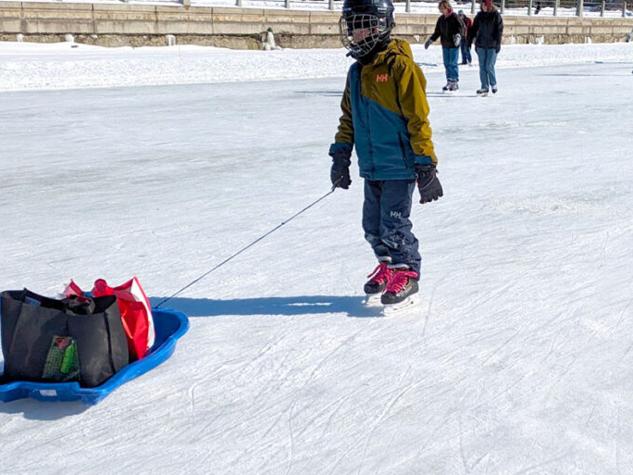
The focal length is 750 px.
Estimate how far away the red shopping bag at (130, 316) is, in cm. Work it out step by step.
Endpoints: (97, 279), (147, 353)
True size ≈ 29.9 cm
Apparent size = √((147 - 97)² + (353 - 279)²) = 89 px
Distance = focal length · true size / apparent size = 750 · 29.9 / 89 = 252.0 cm
